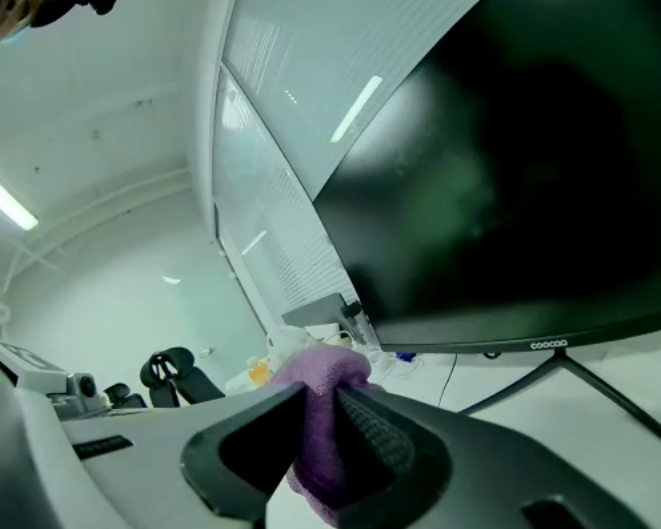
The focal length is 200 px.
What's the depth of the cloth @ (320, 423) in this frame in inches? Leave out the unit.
3.5
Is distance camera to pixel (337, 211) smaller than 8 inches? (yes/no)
No.
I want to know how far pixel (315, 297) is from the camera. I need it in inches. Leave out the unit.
36.4
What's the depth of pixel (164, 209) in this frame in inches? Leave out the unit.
94.2
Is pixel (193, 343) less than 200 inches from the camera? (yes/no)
Yes.
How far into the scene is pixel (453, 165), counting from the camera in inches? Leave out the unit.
7.9
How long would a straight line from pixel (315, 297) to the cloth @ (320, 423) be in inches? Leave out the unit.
33.0
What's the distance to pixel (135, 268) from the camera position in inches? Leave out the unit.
80.8
